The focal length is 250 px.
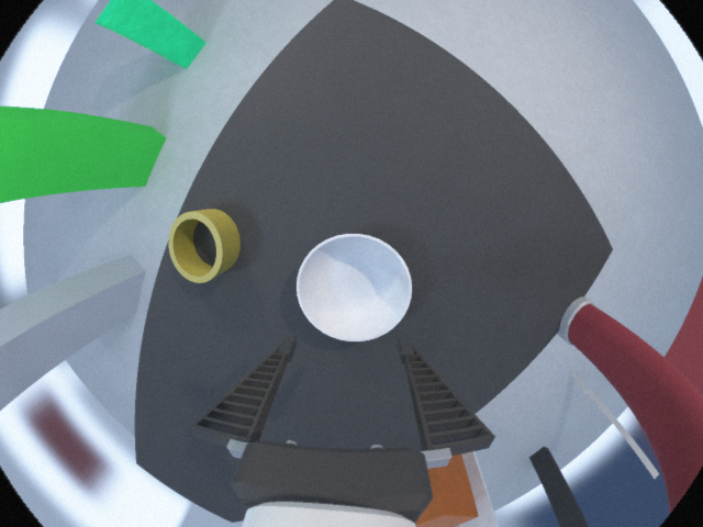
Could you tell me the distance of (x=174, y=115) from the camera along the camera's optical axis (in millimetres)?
1086

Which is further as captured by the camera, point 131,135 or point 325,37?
point 131,135

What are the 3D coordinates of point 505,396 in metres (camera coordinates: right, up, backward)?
(1.153, -0.997, -1.454)

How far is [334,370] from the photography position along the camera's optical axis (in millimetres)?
367

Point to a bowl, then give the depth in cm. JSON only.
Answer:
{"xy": [354, 287], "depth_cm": 32.5}

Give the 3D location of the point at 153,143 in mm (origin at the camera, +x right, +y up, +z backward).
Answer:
(-1167, 708, -1041)

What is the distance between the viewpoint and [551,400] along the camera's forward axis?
1469 mm

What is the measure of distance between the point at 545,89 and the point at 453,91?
1450mm

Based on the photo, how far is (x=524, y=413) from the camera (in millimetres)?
1507

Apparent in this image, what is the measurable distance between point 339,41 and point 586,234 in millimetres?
471

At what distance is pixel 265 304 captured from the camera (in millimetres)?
345

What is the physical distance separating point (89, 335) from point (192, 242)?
1653 millimetres

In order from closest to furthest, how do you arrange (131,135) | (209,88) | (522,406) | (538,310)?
(538,310) → (131,135) → (209,88) → (522,406)

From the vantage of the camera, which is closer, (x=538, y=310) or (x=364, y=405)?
(x=538, y=310)

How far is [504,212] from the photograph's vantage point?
11.42 inches

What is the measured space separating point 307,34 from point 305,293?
1.165 feet

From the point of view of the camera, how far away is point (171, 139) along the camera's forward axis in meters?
1.127

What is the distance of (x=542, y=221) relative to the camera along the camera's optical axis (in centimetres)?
28.8
